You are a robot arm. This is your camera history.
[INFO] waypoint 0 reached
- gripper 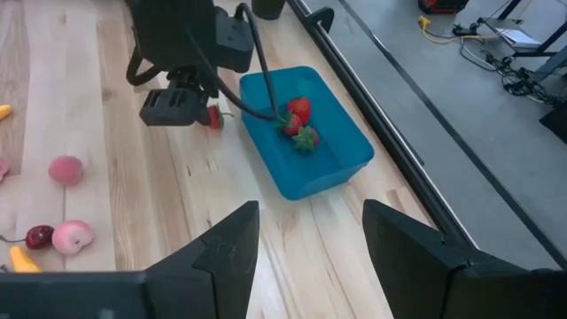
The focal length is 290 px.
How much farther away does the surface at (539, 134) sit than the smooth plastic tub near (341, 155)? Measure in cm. 161.7 cm more distance.
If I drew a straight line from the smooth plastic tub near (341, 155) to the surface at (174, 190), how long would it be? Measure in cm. Just about 23.6 cm.
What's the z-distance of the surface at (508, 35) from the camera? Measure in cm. About 250.3 cm.
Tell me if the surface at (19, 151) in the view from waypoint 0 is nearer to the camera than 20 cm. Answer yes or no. No
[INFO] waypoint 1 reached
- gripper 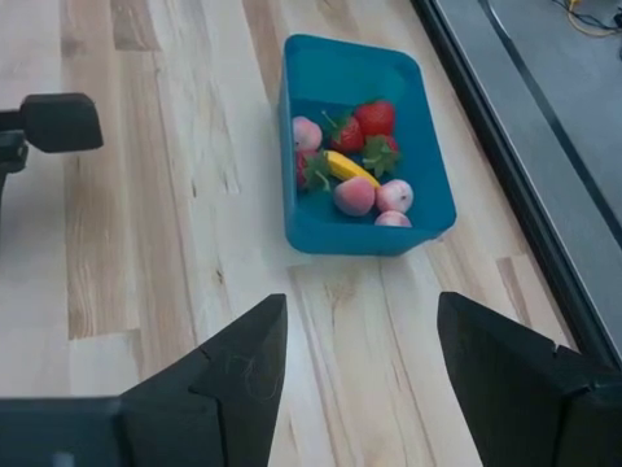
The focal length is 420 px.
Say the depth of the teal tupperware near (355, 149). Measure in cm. Looks like 39.3 cm.
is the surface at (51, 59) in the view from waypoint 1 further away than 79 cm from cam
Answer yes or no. No
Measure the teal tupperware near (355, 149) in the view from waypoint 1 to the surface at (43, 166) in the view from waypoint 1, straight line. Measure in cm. About 25.5 cm, straight-line.
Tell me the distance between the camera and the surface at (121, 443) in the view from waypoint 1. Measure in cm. Close to 3.6 cm.
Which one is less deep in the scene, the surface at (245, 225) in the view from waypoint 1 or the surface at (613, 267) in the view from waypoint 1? The closer one is the surface at (245, 225) in the view from waypoint 1.
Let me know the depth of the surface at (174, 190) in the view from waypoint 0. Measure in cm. The camera is 35.7 cm from the surface at (174, 190) in the view from waypoint 0.
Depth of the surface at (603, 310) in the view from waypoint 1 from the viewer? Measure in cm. About 144.2 cm from the camera.
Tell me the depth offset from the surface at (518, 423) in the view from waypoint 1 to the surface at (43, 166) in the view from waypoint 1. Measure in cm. Around 25.5 cm deeper.
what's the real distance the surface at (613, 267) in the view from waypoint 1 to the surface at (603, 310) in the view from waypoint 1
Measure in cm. approx 21.2 cm
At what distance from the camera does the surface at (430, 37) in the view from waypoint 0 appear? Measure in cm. Looks like 254.8 cm.
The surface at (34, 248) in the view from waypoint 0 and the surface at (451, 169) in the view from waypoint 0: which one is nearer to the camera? The closer one is the surface at (34, 248) in the view from waypoint 0.
